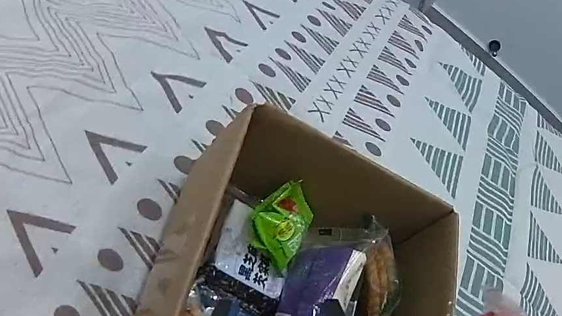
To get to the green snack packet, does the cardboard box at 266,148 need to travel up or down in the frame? down
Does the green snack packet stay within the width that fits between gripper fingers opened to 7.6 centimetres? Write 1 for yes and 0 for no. 1
